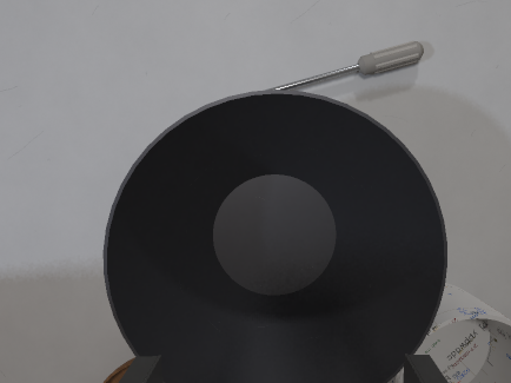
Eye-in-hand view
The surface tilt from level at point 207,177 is 61 deg.
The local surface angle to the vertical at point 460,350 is 90 deg.
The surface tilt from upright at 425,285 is 22 deg.
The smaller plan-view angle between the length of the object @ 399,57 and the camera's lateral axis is 16 deg.
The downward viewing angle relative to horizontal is 84 deg.
